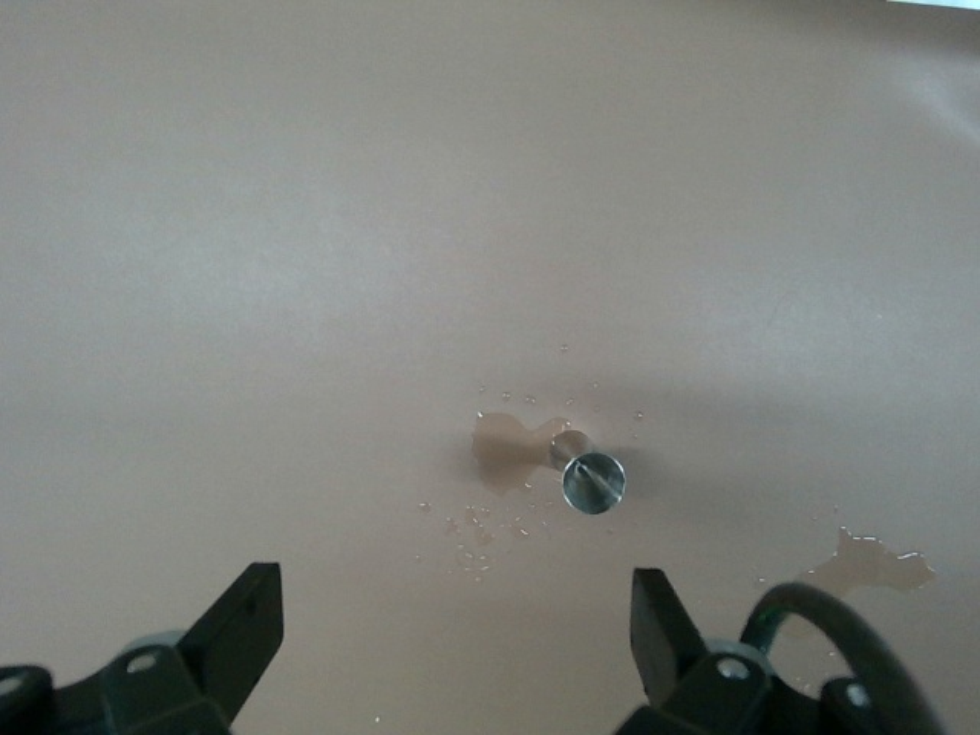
You're trying to reach the brown spill near (509, 450). Move left or right?
a) left
b) right
b
Would the hand remain short of the brown spill near (509, 450) following a 80 cm forward move along its axis?
a) Yes
b) No
b
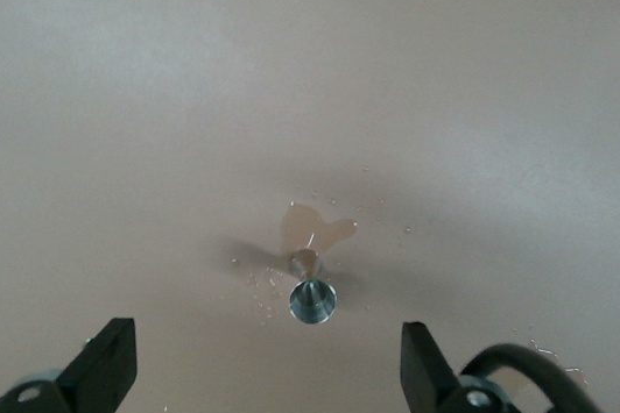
You're trying to reach the brown spill near (305, 230). Move left or right?
a) right
b) left
a
Would the hand remain short of the brown spill near (305, 230) following a 30 cm forward move along its axis?
a) Yes
b) No
a
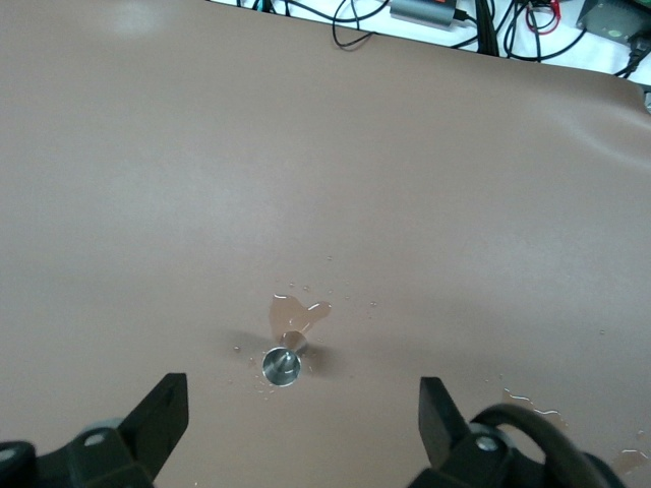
You're trying to reach the brown spill near (288, 315). Move left or right?
a) left
b) right
a
Would the hand remain short of the brown spill near (288, 315) following a 30 cm forward move along its axis?
a) Yes
b) No
a
